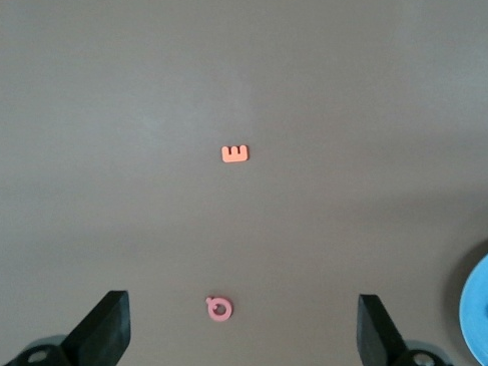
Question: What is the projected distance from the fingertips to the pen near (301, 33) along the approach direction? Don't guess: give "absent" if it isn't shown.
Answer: absent

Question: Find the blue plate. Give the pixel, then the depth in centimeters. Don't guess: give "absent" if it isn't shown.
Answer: (476, 312), 48.5 cm

